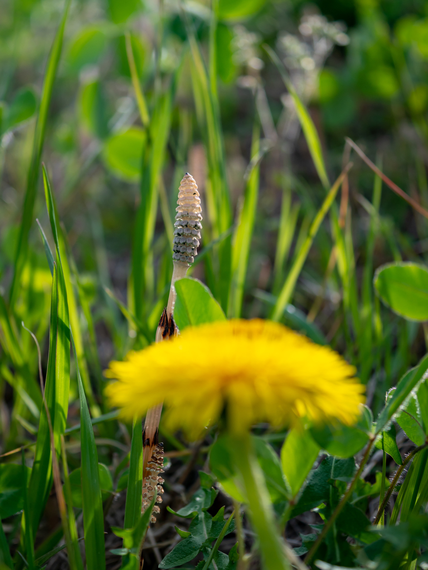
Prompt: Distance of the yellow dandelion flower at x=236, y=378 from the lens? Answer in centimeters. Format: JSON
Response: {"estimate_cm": 10.5}

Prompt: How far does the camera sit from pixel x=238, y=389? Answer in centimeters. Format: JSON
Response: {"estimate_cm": 10.3}

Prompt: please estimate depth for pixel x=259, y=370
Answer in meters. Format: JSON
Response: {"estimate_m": 0.106}

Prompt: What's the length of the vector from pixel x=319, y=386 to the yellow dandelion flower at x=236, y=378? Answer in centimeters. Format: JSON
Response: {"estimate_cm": 1.3}

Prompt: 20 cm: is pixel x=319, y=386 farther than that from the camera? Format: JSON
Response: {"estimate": false}

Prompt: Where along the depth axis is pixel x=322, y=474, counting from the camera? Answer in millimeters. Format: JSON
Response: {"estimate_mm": 144}

